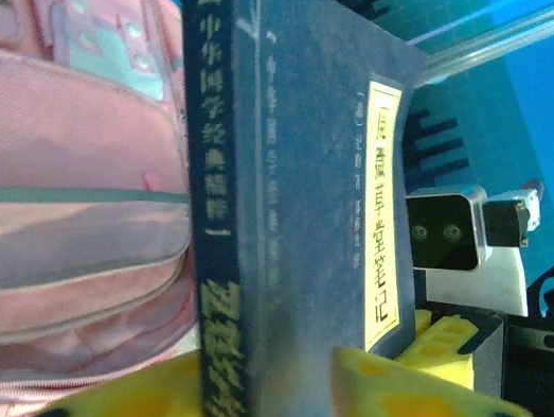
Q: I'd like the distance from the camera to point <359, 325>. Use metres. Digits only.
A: 0.13
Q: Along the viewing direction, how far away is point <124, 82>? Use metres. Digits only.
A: 0.35
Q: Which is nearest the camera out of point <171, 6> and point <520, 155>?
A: point <171, 6>
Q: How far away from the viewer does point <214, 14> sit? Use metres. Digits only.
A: 0.06
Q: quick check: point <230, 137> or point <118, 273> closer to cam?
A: point <230, 137>
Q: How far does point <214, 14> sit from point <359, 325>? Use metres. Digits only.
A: 0.10
